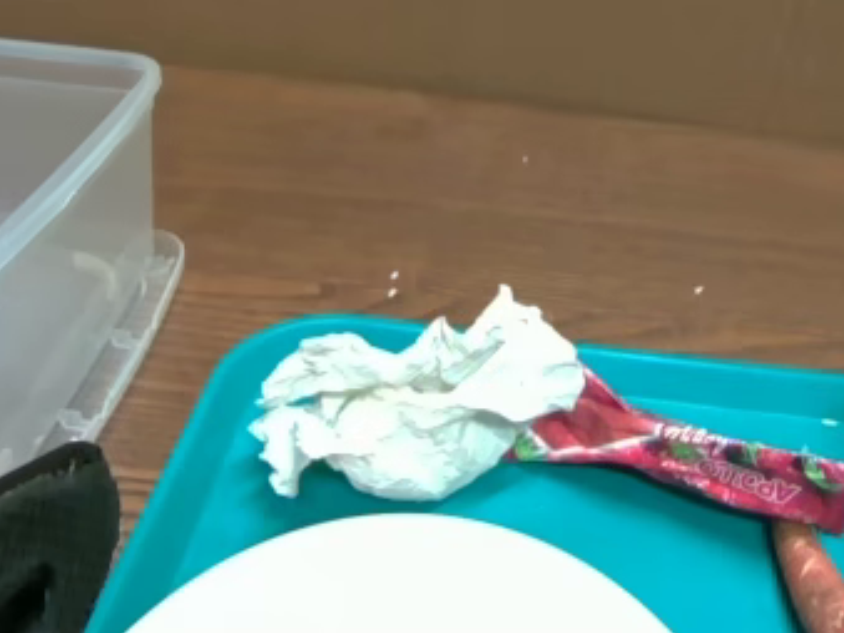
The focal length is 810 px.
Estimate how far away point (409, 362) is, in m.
0.285
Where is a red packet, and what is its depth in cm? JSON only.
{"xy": [770, 482], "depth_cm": 28.5}
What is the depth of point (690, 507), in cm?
30.3
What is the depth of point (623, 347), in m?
0.383
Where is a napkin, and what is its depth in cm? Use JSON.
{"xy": [412, 414], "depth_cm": 27.5}
